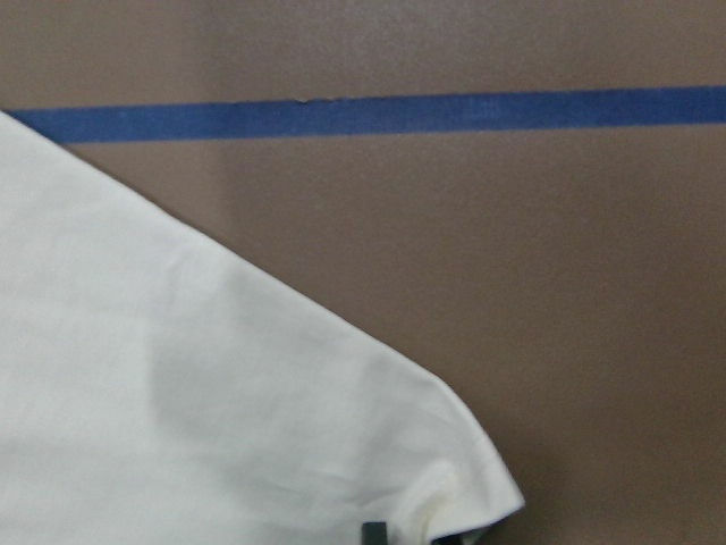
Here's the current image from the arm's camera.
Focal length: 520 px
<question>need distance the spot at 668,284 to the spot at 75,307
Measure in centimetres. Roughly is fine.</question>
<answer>Approximately 17 cm.</answer>
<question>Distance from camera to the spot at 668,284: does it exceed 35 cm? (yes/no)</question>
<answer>no</answer>
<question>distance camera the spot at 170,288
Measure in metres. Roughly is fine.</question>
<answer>Estimated at 0.15 m.</answer>
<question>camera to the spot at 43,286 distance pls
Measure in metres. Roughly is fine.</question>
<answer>Depth: 0.15 m.</answer>
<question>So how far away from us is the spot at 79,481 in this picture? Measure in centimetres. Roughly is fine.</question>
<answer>Roughly 16 cm from the viewpoint.</answer>
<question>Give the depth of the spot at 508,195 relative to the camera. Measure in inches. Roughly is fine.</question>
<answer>Close to 6 in.</answer>
